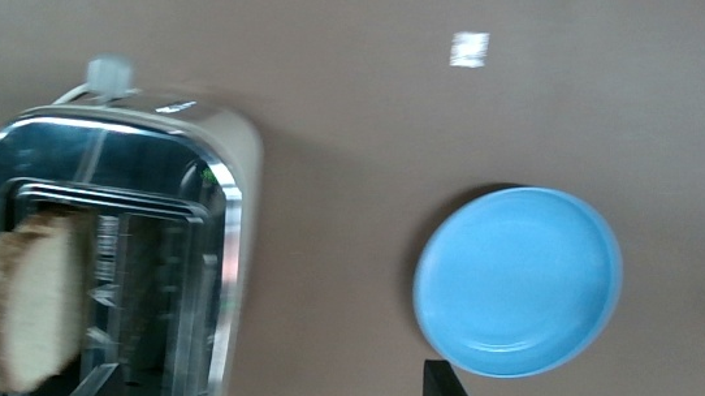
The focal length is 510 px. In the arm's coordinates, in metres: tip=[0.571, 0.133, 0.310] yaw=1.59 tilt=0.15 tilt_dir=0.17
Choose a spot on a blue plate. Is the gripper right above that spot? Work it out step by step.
Blue plate: pixel (518, 275)
Going straight down, the gripper lands at: (290, 170)
Error right in the picture ≈ 0.222 m
Error up in the picture ≈ -0.112 m
Picture right, in the arm's axes = (cos(yaw), sin(yaw)) = (cos(1.59), sin(1.59)) = (-0.019, 1.000)
Picture up, in the arm's axes = (-sin(yaw), cos(yaw)) = (-1.000, -0.019)
Move = error right × picture right + error up × picture up = 0.222 × (-0.019, 1.000) + (-0.112) × (-1.000, -0.019) = (0.108, 0.224) m
Target = tip + move = (0.571, 0.133) + (0.108, 0.224) = (0.679, 0.357) m
Distance to move = √(0.108² + 0.224²) = 0.249 m
Lined up (within 0.02 m)? 0.249 ≥ 0.02, so no
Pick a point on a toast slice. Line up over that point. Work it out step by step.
Toast slice: pixel (26, 295)
Going straight down, the gripper lands at: (290, 170)
Error right in the picture ≈ -0.139 m
Error up in the picture ≈ -0.019 m
Picture right, in the arm's axes = (cos(yaw), sin(yaw)) = (cos(1.59), sin(1.59)) = (-0.019, 1.000)
Picture up, in the arm's axes = (-sin(yaw), cos(yaw)) = (-1.000, -0.019)
Move = error right × picture right + error up × picture up = -0.139 × (-0.019, 1.000) + (-0.019) × (-1.000, -0.019) = (0.022, -0.139) m
Target = tip + move = (0.571, 0.133) + (0.022, -0.139) = (0.593, -0.006) m
Distance to move = √(0.022² + (-0.139)²) = 0.141 m
Lined up already (within 0.02 m)? 0.141 ≥ 0.02, so no
